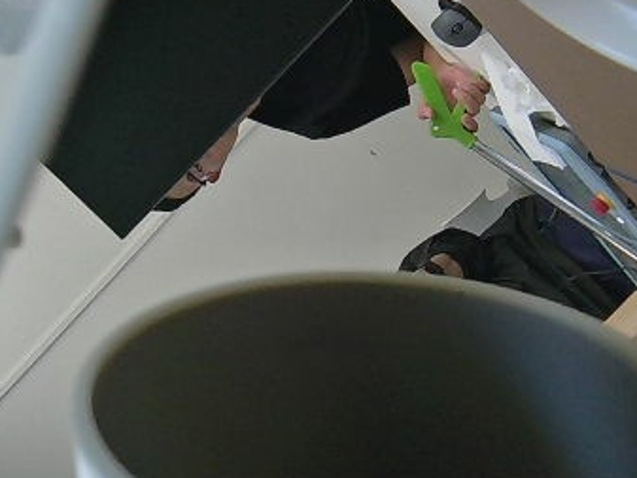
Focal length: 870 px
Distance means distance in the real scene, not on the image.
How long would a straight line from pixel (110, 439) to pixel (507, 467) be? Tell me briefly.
Roughly 6.7 centimetres in a straight line.
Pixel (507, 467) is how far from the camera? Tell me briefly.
Estimated at 14.9 centimetres.
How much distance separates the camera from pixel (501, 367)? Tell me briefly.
Estimated at 14.8 centimetres.
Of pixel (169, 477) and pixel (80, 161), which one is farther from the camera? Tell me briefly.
Pixel (80, 161) is deeper.
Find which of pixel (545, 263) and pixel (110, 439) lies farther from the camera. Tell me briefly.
It's pixel (545, 263).
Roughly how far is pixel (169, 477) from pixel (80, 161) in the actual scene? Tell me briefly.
The distance is about 64.4 centimetres.
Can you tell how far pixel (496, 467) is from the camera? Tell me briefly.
I'd estimate 15.0 centimetres.
